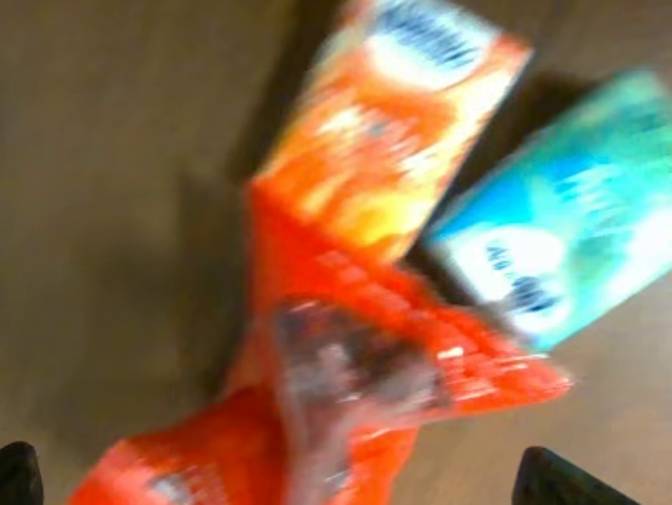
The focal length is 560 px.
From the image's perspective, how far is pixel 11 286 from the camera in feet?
0.736

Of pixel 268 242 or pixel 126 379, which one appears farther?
pixel 126 379

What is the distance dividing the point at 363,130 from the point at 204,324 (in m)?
0.101

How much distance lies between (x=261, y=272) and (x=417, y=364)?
0.052 m

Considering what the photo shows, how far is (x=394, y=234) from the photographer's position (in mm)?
167

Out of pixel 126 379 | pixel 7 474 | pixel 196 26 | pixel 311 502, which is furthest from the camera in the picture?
pixel 126 379

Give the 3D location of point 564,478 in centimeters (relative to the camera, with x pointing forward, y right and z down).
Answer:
(8.4, 3.3, 3.3)

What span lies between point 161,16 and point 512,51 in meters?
0.123

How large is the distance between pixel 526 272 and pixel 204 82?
0.422ft

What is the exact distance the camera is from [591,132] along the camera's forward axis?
0.554ft

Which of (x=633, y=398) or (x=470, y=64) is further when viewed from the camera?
(x=633, y=398)

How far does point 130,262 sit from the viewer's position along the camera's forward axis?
0.217 m

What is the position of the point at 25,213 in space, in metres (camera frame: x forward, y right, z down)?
(0.219, -0.129, -0.016)

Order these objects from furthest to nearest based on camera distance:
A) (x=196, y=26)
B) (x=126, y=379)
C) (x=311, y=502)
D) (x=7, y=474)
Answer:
(x=126, y=379)
(x=196, y=26)
(x=311, y=502)
(x=7, y=474)

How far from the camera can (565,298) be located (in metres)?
0.174

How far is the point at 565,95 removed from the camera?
0.192 meters

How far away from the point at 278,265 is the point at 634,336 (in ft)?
0.415

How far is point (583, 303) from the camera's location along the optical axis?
0.174m

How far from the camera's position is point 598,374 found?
204 mm

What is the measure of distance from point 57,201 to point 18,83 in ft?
0.160

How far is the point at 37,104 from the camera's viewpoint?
8.35 inches

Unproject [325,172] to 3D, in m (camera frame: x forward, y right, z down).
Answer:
(0.167, -0.004, -0.024)
